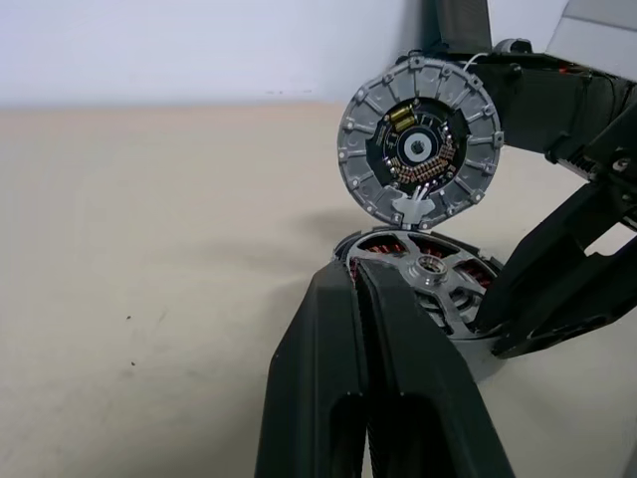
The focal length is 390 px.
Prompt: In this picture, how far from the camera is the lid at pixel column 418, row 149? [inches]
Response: 6.4 inches

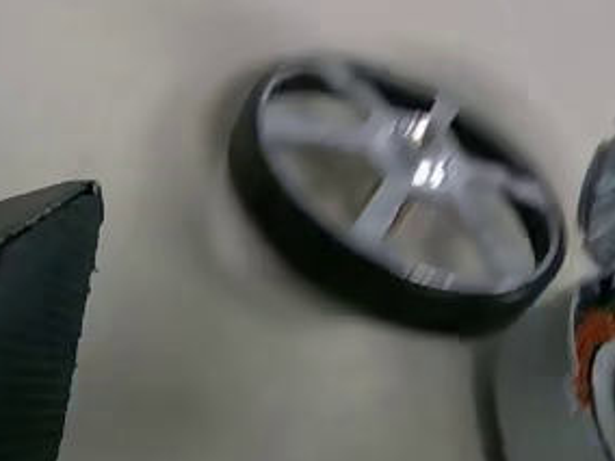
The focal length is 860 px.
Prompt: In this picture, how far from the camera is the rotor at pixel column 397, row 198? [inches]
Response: 7.4 inches

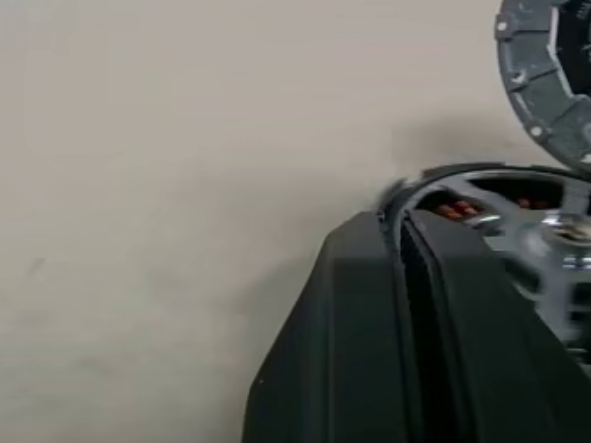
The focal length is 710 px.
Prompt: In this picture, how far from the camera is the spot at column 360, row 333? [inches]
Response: 2.7 inches

